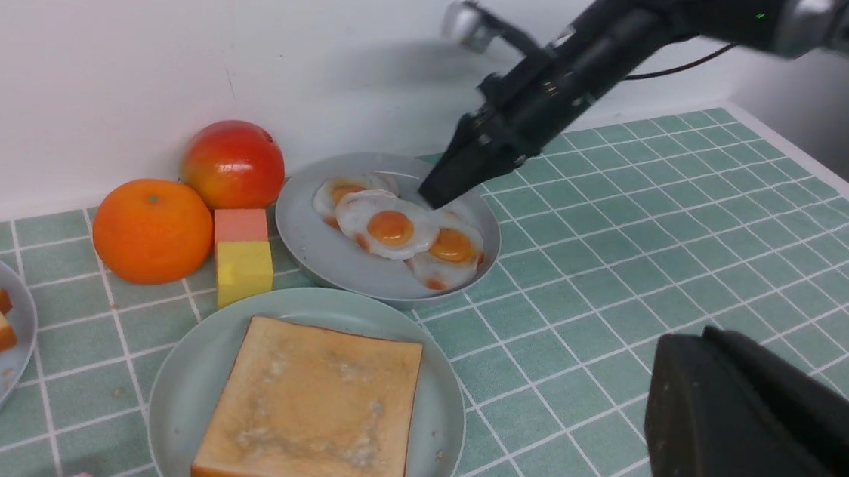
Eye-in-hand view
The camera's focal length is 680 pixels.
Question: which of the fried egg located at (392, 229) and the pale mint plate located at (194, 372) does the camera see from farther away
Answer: The fried egg

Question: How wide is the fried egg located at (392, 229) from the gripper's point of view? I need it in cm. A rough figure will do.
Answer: Approx. 9 cm

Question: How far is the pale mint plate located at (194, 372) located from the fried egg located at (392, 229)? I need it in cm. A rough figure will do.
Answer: Approx. 20 cm

